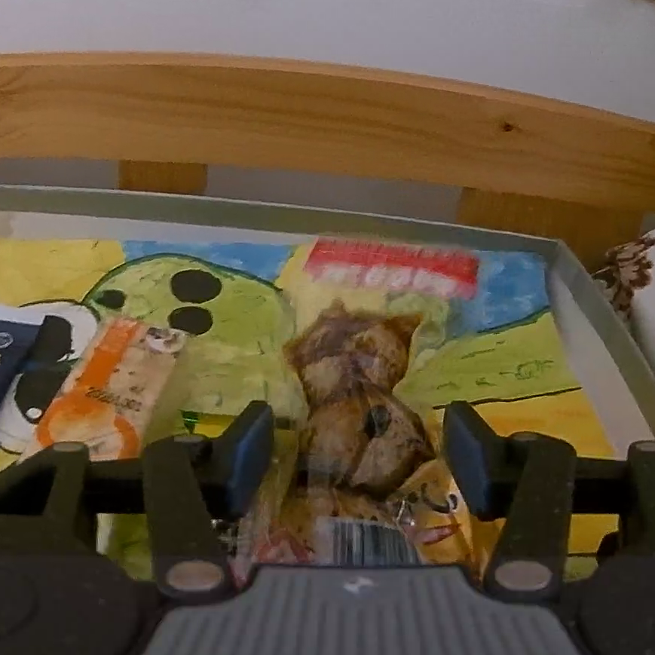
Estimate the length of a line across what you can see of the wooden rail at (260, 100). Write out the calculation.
Real size: about 5.4 cm
Edges: (256, 167), (264, 58)
Size in the image = sqrt((264 - 256)^2 + (167 - 58)^2) = 109 px
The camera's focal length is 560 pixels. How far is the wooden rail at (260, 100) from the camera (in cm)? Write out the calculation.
Distance from the camera = focal length * real size / size in the image = 560 * 5.4 / 109 = 27.7 cm
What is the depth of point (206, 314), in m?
0.243
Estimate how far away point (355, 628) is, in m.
0.051
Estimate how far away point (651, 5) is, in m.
0.325
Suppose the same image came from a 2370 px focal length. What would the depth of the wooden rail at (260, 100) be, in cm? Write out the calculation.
Distance from the camera = focal length * real size / size in the image = 2370 * 5.4 / 109 = 117.4 cm
